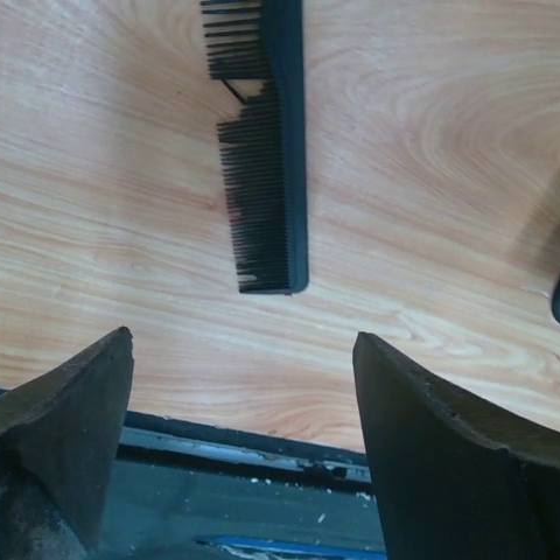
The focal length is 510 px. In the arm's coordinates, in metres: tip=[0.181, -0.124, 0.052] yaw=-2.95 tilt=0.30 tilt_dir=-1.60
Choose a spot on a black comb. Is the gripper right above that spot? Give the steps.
Black comb: at (253, 28)
Spot straight below the gripper: (234, 260)
Offset right in the picture ~ 0.005 m
Offset up in the picture ~ 0.078 m
Picture right, in the arm's axes = (cos(yaw), sin(yaw)) = (cos(-2.95), sin(-2.95)) = (-0.982, -0.190)
Picture up, in the arm's axes = (-sin(yaw), cos(yaw)) = (0.190, -0.982)
Move = offset right * picture right + offset up * picture up = 0.005 * (-0.982, -0.190) + 0.078 * (0.190, -0.982) = (0.010, -0.078) m
New position = tip + move = (0.181, -0.124) + (0.010, -0.078) = (0.191, -0.202) m
Length of the move = sqrt(0.010**2 + (-0.078)**2) = 0.079 m
Lined up (within 0.02 m)? 0.079 >= 0.02, so no
